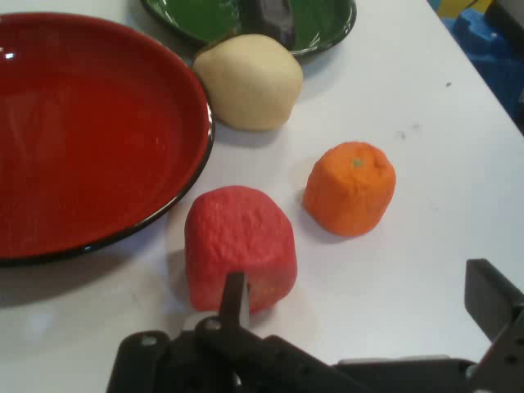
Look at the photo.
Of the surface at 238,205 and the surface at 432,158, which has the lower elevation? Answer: the surface at 432,158
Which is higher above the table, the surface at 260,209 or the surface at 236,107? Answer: the surface at 260,209
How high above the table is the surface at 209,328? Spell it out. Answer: sixteen centimetres
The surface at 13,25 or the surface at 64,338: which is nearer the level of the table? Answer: the surface at 64,338
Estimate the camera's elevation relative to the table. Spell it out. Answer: twenty-eight centimetres
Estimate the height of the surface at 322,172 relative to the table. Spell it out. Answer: four centimetres
